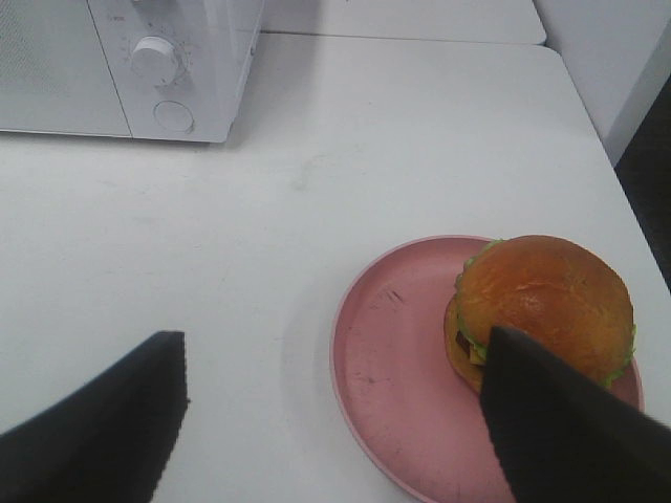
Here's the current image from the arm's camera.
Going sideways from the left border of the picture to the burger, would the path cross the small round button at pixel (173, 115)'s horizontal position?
yes
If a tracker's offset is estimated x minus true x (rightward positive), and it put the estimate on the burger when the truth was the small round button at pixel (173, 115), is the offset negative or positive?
positive
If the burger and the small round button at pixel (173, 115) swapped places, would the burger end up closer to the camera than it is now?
no
